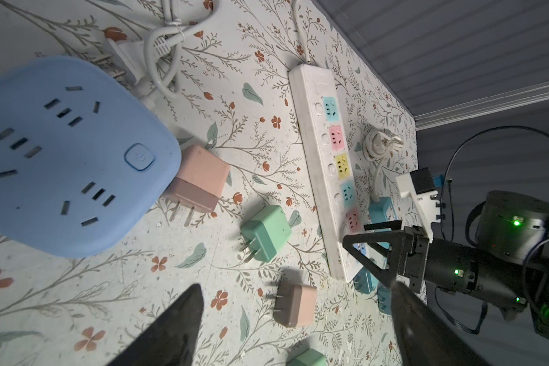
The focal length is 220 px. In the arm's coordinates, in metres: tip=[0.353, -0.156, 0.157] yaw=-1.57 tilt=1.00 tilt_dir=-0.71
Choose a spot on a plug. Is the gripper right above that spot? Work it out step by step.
Plug: at (266, 231)
Spot straight below the gripper: (176, 260)
Gap right in the image ≈ 0.077 m
Gap up in the image ≈ 0.022 m
Image right, in the arm's axes = (cos(yaw), sin(yaw)) = (cos(-1.57), sin(-1.57)) = (0.001, -1.000)
Image up, in the arm's axes = (-sin(yaw), cos(yaw)) = (1.000, 0.001)
Move = gap right × image right + gap up × image up = 0.077 × (0.001, -1.000) + 0.022 × (1.000, 0.001) = (0.022, -0.077) m
Target = tip + move = (0.353, -0.156) + (0.022, -0.077) = (0.375, -0.233) m
Length of the move = √(0.022² + (-0.077)²) = 0.080 m
Lined up (within 0.02 m)? 0.080 ≥ 0.02, so no
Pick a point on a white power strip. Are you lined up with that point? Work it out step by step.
White power strip: at (312, 83)
Spot straight below the gripper: (176, 260)
Gap right in the image ≈ 0.143 m
Gap up in the image ≈ 0.209 m
Image right, in the arm's axes = (cos(yaw), sin(yaw)) = (cos(-1.57), sin(-1.57)) = (0.001, -1.000)
Image up, in the arm's axes = (-sin(yaw), cos(yaw)) = (1.000, 0.001)
Move = gap right × image right + gap up × image up = 0.143 × (0.001, -1.000) + 0.209 × (1.000, 0.001) = (0.209, -0.143) m
Target = tip + move = (0.353, -0.156) + (0.209, -0.143) = (0.562, -0.299) m
Length of the move = √(0.209² + (-0.143)²) = 0.253 m
Lined up (within 0.02 m)? 0.253 ≥ 0.02, so no
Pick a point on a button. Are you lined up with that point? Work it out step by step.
Button: at (139, 157)
Spot straight below the gripper: (176, 260)
Gap right in the image ≈ -0.043 m
Gap up in the image ≈ 0.072 m
Image right, in the arm's axes = (cos(yaw), sin(yaw)) = (cos(-1.57), sin(-1.57)) = (0.001, -1.000)
Image up, in the arm's axes = (-sin(yaw), cos(yaw)) = (1.000, 0.001)
Move = gap right × image right + gap up × image up = -0.043 × (0.001, -1.000) + 0.072 × (1.000, 0.001) = (0.072, 0.043) m
Target = tip + move = (0.353, -0.156) + (0.072, 0.043) = (0.425, -0.113) m
Length of the move = √(0.072² + 0.043²) = 0.084 m
Lined up (within 0.02 m)? 0.084 ≥ 0.02, so no
